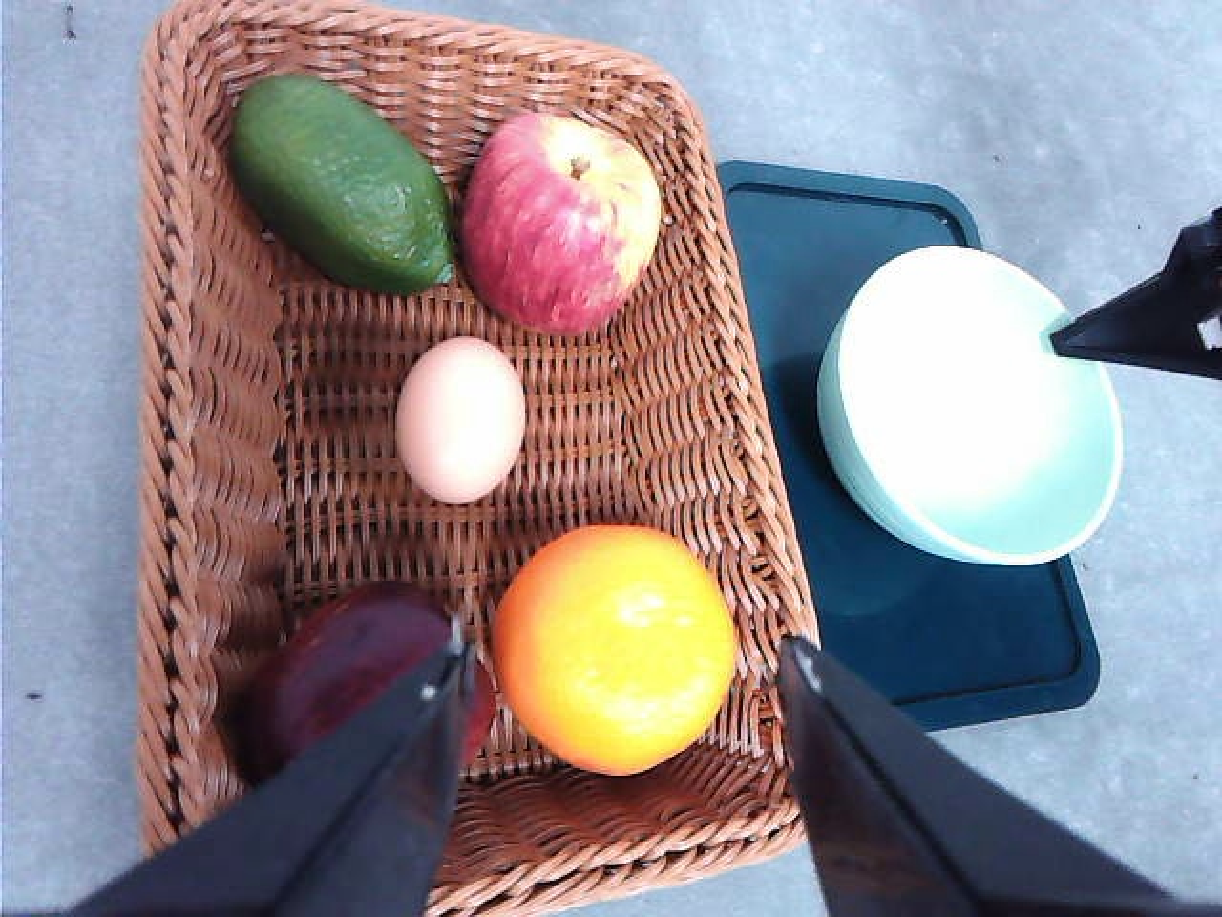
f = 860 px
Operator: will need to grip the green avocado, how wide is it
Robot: ~5.4 centimetres
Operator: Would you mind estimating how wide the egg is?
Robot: ~4.2 centimetres
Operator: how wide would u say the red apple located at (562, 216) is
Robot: ~6.7 centimetres
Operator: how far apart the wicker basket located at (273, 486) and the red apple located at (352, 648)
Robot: ~8.3 centimetres
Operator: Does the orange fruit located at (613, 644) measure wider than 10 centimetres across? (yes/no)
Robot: No
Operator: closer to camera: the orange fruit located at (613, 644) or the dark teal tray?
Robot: The orange fruit
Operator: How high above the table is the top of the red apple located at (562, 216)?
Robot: ~8.2 centimetres
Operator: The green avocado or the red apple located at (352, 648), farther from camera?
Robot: The green avocado
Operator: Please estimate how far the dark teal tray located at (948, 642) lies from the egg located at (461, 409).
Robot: ~24.1 centimetres
